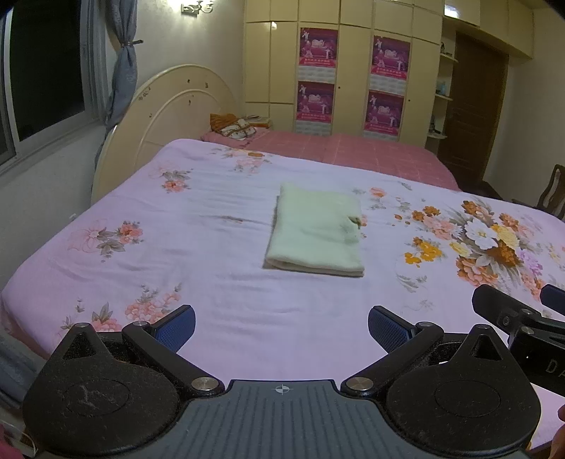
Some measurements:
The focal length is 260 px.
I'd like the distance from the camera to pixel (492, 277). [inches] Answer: About 18.4 inches.
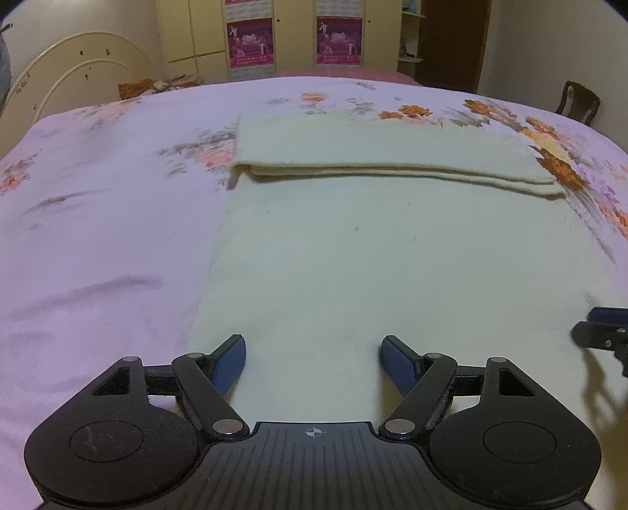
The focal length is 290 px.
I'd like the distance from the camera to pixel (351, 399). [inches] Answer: About 5.3 inches.
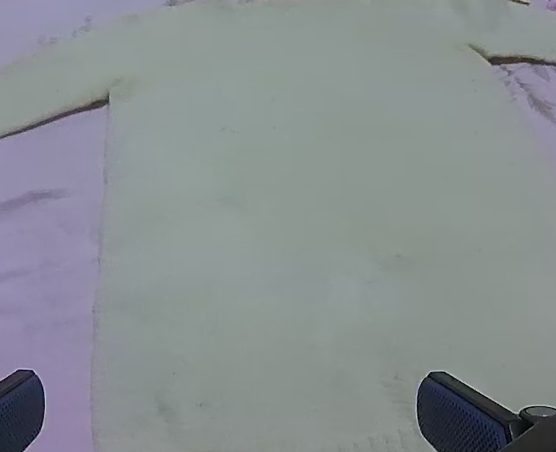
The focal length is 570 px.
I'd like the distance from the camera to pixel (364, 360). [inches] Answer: About 13.1 inches.
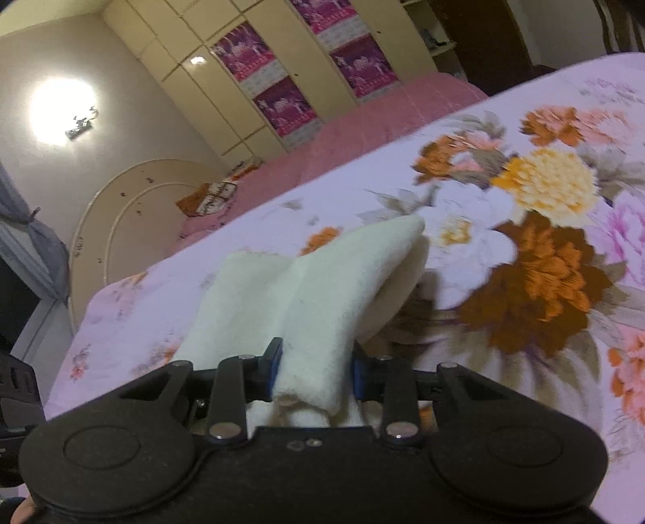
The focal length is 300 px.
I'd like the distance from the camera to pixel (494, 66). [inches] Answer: About 79.2 inches.
